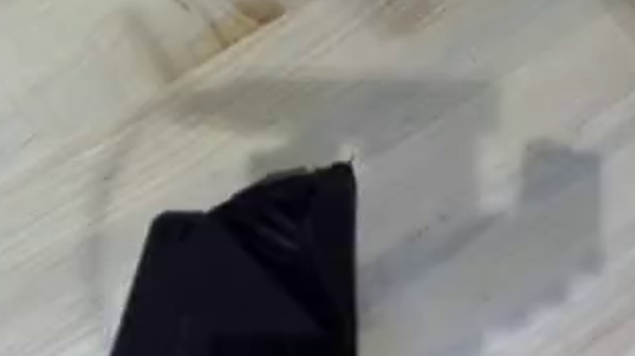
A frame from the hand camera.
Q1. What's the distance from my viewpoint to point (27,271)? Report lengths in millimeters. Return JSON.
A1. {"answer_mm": 400}

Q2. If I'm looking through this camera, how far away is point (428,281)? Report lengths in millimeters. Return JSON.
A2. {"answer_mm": 403}

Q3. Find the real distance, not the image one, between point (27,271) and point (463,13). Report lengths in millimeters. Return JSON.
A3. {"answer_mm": 269}

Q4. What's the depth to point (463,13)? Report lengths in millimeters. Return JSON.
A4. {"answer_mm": 397}

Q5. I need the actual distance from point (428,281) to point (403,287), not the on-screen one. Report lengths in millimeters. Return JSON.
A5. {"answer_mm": 14}

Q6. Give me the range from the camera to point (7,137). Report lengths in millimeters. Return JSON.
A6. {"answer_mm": 397}

